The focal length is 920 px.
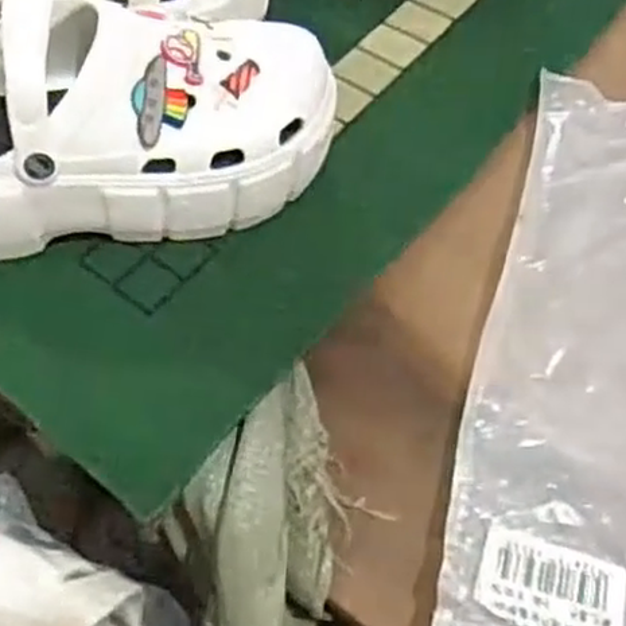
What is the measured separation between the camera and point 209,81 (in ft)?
1.577

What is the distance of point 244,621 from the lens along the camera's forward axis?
1.446 ft

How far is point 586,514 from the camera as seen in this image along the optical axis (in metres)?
0.446

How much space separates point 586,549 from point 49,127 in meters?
0.323

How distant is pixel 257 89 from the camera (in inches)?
19.27

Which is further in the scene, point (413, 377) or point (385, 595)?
point (413, 377)

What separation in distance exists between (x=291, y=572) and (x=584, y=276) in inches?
8.88

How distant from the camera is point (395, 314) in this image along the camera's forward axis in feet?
1.706

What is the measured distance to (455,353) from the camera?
505 millimetres

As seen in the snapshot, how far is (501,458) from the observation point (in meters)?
0.463

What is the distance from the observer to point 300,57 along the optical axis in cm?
50.2

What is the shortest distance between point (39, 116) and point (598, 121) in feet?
1.097

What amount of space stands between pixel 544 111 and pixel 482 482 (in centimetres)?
24.8

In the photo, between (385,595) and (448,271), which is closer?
(385,595)

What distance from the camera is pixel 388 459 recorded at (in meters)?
0.485

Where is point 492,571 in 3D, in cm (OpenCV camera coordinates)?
(7.9, 11.4, 43.1)

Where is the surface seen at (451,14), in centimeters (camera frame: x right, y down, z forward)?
(9.4, -20.2, 62.1)

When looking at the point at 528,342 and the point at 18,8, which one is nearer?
the point at 18,8

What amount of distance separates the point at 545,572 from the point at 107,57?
0.320m

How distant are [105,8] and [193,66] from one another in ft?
0.178

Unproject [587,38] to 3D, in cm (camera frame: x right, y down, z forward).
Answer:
(18.6, -18.7, 63.5)
